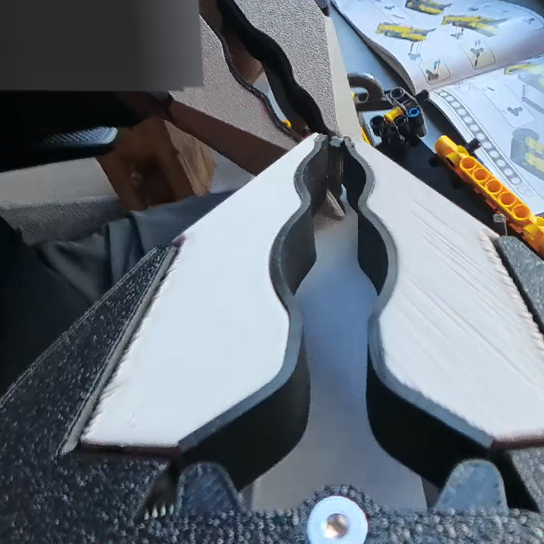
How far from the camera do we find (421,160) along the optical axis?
0.230m

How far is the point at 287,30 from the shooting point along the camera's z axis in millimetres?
163

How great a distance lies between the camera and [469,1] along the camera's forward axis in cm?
41.9

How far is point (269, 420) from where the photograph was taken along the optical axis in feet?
0.240
